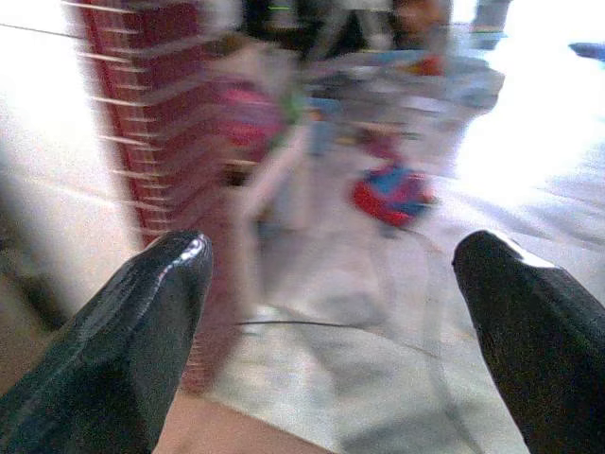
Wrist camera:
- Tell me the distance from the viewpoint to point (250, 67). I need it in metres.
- 0.968 m.
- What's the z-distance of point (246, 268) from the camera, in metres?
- 0.886 m.
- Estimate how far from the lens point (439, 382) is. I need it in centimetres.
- 87.2 cm.
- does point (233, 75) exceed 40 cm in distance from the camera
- Yep.
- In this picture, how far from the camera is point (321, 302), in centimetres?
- 104.7 cm.
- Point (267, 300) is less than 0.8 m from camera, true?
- Nope.
